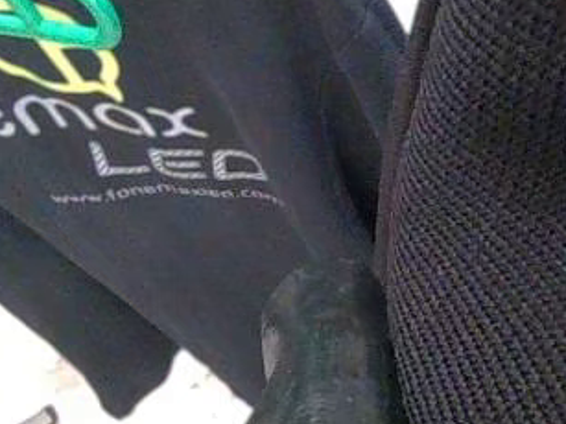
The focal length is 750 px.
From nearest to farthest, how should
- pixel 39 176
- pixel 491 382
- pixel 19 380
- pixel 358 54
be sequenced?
1. pixel 491 382
2. pixel 358 54
3. pixel 39 176
4. pixel 19 380

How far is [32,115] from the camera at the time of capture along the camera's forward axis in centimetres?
42.8

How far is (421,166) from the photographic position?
76 millimetres

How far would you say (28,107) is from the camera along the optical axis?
42.1 cm

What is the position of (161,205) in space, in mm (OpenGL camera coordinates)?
(-81, 4, -505)

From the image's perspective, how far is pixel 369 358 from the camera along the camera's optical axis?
2.84 inches

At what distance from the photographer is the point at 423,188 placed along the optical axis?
0.08 metres

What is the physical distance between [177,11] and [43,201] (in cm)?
24.5

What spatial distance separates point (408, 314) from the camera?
0.07m

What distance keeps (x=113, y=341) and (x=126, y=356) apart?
32 mm

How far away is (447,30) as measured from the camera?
0.229 ft

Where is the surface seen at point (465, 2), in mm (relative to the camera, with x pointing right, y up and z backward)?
(17, 19, -66)

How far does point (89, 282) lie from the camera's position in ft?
2.09

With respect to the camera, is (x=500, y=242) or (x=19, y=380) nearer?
(x=500, y=242)

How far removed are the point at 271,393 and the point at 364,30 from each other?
25.2cm

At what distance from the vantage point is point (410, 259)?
76 millimetres

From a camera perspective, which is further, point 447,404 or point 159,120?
point 159,120

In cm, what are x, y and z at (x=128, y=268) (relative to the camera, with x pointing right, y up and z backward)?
(-11.8, -4.4, -57.5)

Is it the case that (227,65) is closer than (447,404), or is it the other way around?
(447,404)

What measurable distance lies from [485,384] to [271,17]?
0.830ft

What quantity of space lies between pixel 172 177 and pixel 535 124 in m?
0.41

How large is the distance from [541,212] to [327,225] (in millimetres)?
341

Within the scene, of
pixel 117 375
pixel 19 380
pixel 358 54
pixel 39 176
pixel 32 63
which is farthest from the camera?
pixel 19 380
